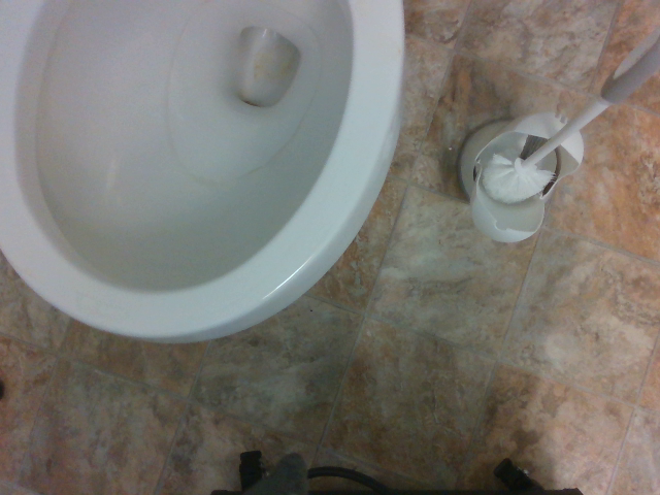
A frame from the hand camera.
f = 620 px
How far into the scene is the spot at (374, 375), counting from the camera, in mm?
894mm
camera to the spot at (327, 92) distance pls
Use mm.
656mm
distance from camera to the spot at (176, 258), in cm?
61.3cm
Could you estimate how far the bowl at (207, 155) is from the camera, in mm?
718mm
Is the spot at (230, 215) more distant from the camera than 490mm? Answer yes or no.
yes
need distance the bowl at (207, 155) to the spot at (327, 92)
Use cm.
16.2cm
